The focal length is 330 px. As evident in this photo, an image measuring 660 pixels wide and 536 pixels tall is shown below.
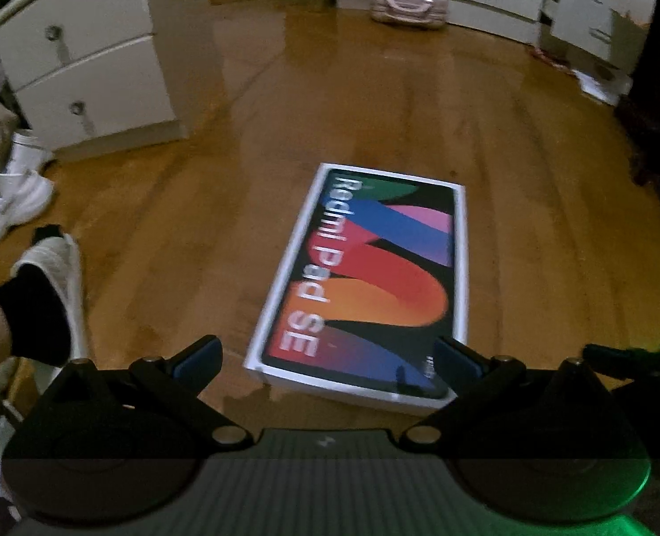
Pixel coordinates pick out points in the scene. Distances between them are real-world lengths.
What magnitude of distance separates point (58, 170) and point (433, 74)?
2.848 feet

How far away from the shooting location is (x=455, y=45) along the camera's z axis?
2.673 ft

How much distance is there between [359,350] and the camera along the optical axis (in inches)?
10.44

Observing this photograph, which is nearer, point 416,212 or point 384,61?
point 416,212

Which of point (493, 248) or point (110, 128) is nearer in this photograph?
point (493, 248)

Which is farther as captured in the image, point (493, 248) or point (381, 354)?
point (493, 248)

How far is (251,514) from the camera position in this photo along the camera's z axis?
3.9cm

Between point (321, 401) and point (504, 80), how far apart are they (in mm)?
867

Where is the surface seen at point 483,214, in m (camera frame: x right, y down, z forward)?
(0.207, -0.072, 0.406)

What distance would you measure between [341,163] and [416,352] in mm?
301

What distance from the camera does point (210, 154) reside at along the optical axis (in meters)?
0.479

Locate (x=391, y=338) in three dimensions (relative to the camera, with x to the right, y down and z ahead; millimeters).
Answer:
(51, 59, 271)

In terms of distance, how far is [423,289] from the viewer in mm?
296

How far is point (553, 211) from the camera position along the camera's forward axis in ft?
1.356

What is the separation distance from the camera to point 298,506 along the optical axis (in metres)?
0.042

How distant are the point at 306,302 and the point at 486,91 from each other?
0.675m

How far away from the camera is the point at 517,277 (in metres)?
0.350
